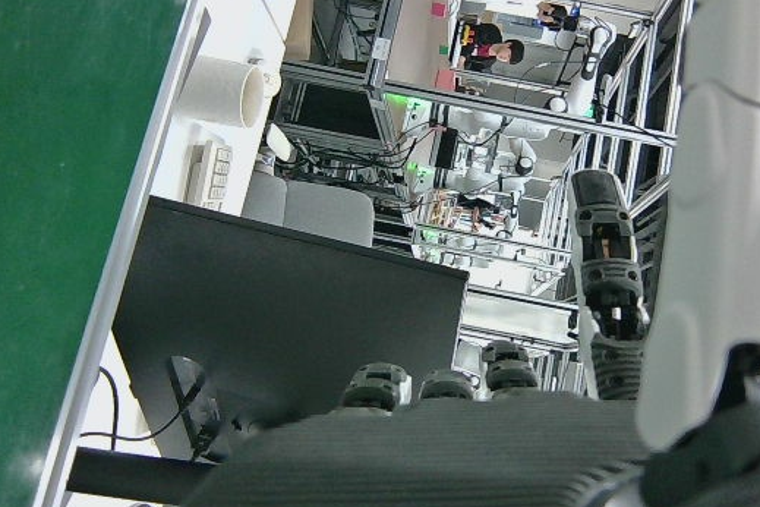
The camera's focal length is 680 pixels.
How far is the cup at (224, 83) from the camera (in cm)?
86.3
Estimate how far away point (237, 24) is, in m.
1.029
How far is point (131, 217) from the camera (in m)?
0.261
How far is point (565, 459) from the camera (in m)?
0.105
